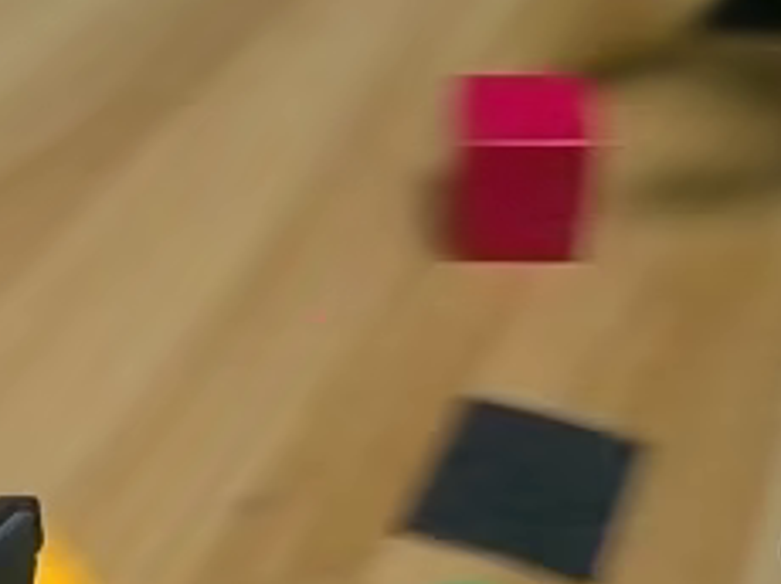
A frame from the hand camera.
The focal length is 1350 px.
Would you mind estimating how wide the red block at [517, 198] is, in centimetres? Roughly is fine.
about 4 cm

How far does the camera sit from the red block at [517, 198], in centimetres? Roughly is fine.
about 37 cm

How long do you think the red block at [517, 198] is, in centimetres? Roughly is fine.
about 5 cm

